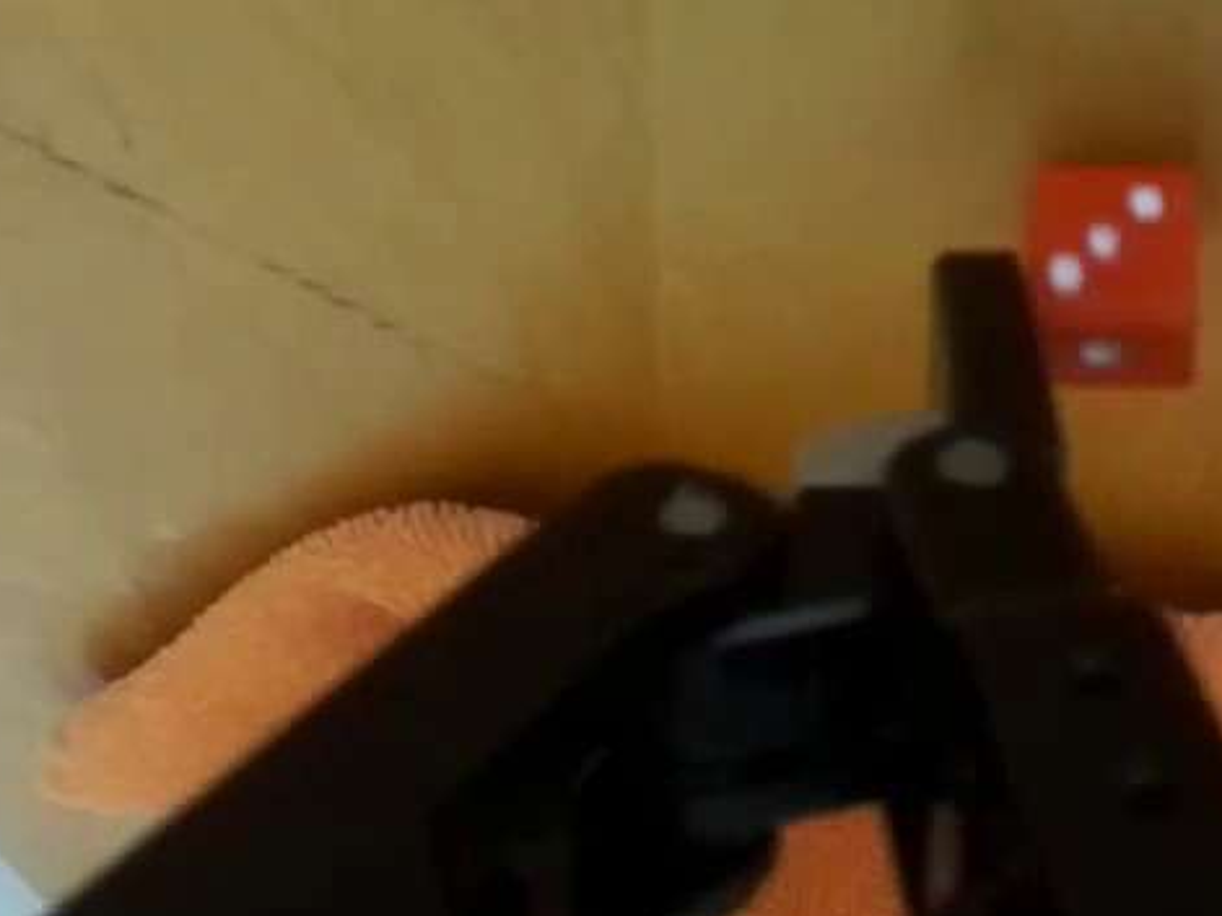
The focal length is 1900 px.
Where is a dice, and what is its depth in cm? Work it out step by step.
Pixel: (1114, 247)
Opposite edges: (1111, 164), (1111, 387)
Apparent size = 387 - 164 = 223 px
True size ≈ 2.0 cm
Depth = focal length * true size / apparent size = 1900 * 2.0 / 223 = 17.0 cm
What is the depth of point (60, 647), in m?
0.31
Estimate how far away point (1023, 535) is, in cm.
11.7
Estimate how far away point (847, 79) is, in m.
0.17
